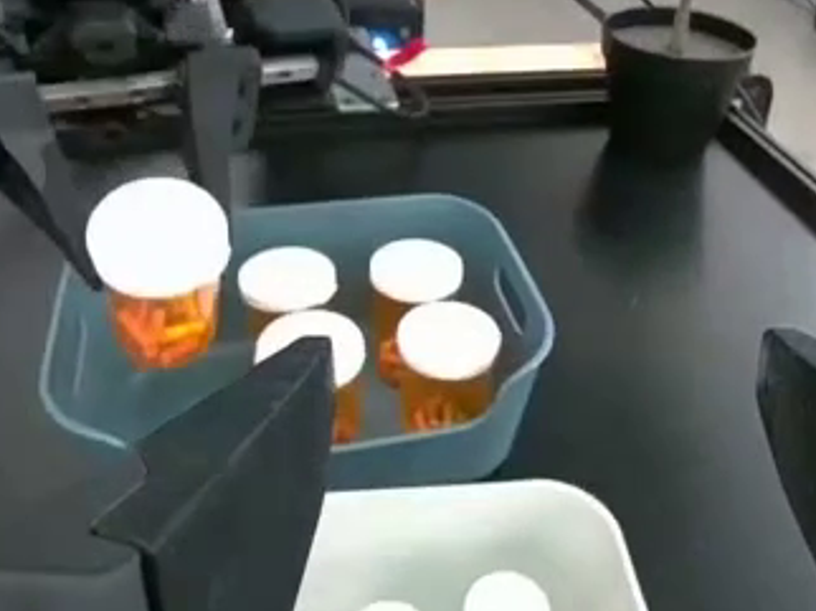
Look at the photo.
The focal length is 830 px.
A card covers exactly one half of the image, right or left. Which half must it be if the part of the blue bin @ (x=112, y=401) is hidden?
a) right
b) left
b)
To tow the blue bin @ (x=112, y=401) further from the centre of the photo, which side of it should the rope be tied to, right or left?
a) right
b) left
b)
